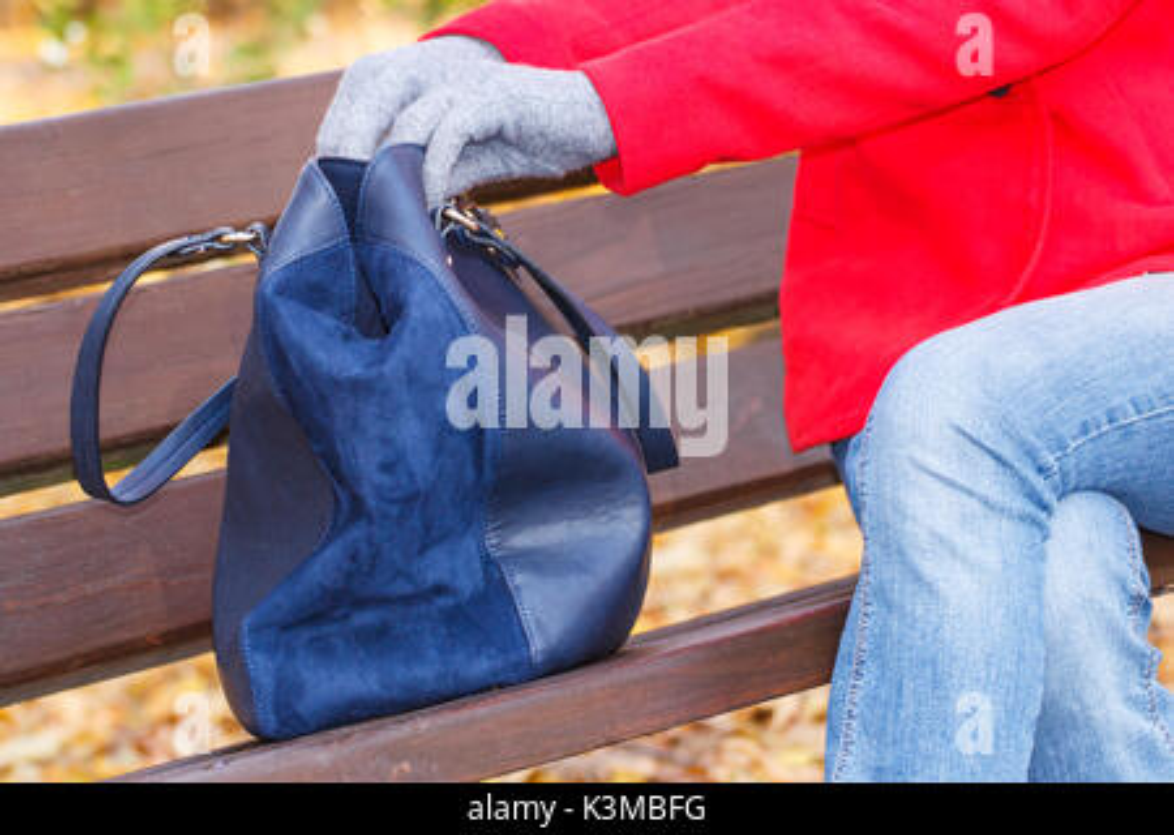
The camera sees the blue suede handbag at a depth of 1.50 meters.
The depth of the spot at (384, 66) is 1.58 meters.
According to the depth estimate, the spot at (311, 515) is 1.54 meters from the camera.
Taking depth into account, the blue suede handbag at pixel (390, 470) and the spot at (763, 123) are 0.35 meters apart.
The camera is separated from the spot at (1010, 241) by 1.65 meters.
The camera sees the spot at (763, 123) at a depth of 1.57 meters.
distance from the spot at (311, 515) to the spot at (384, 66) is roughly 0.32 meters
